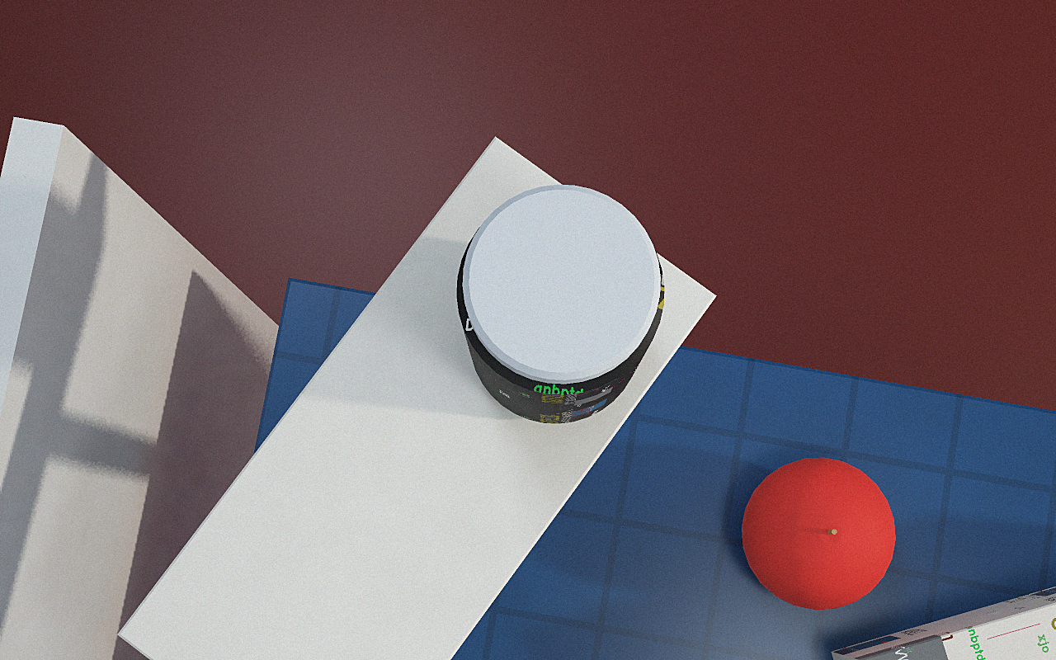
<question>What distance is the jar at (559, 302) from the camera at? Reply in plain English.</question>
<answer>It's roughly 50 cm from the lens.</answer>
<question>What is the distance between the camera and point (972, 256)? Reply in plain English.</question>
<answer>It's about 157 cm away.</answer>
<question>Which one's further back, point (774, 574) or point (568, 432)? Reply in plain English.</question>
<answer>I'd go with point (774, 574).</answer>
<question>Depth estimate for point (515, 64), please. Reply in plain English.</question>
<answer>Estimated at 160 cm.</answer>
